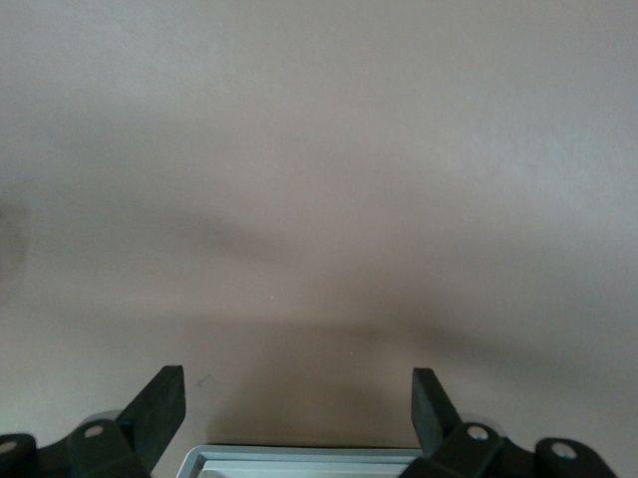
Distance of point (505, 202) from the lens in cm?
34.3
How far does point (488, 326) sit from point (421, 202) in cm?
14.1
What's the camera depth reading for point (196, 135) in cm?
34.0
Guess how far point (291, 219) is from the lens. Use cm.
35.5
How far do you reckon point (196, 135) is from point (505, 202) in cm?
28.0
the camera and point (56, 288) less than 20 cm apart? (Y/N)
N
Give me the range from the camera to point (488, 326). Use cm.
37.3
